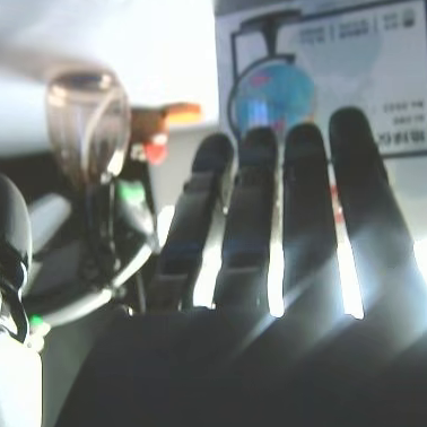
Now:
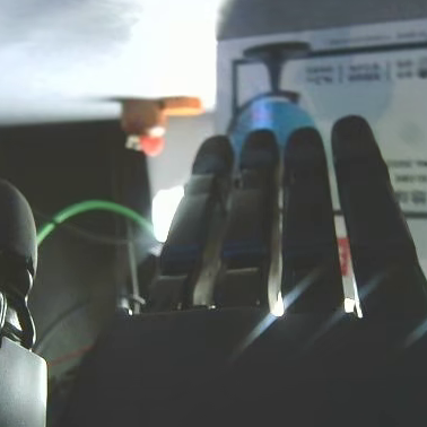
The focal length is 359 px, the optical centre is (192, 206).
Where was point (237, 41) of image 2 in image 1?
[234, 15]
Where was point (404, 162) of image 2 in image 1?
[400, 104]
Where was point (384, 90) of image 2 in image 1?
[374, 41]
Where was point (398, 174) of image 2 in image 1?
[395, 117]
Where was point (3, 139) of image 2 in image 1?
[11, 168]
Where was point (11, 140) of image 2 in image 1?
[18, 169]
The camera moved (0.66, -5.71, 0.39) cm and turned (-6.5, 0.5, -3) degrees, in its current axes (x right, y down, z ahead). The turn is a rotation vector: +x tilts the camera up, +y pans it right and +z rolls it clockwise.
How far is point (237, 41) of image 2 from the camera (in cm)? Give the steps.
Same point in image 1: (234, 15)
Lens distortion: small
Corrected for the turn = (234, 15) rotated by (6.5, -0.5, 3) degrees = (245, -38)
Disparity in y = -38 − 41 = -79 px
Pixels from centre = -38 − 206 = -244 px
Depth = (focal length × move down − pixels from centre × move ahead) / disparity = (359 × (-5.71) − (-244) × 0.39) / (-79) = (-2049.89 − (-95.16)) / (-79) = -1954.73 / (-79) = 24.7 cm
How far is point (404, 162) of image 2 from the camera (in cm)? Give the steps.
Same point in image 1: (400, 104)
Lens distortion: too large to triangulate
Depth by eye ≈ 21.8 cm
